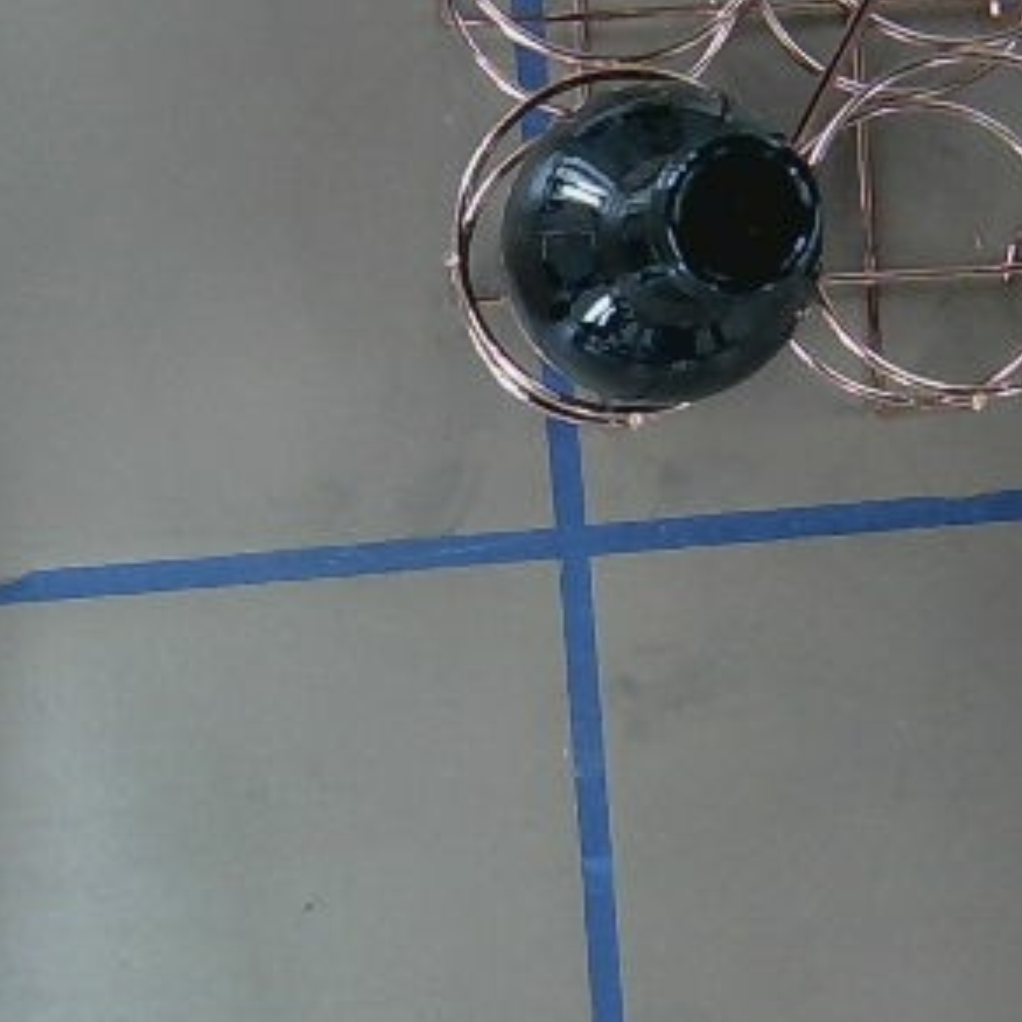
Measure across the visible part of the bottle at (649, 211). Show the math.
Physical size ≈ 6.8 cm
Edge pixels: (596, 103), (733, 379)
Size in the image = √((733 - 596)² + (379 - 103)²) = 308 px
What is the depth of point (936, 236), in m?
0.518
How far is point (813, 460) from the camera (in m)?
0.520
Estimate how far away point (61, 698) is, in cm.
52.2
